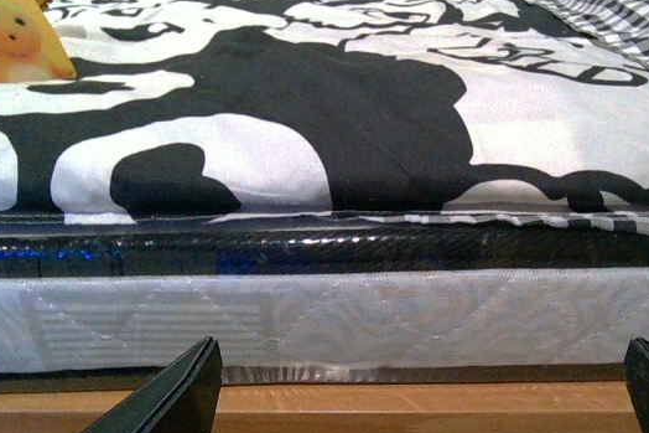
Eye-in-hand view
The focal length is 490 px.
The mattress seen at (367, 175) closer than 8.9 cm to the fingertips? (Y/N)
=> N
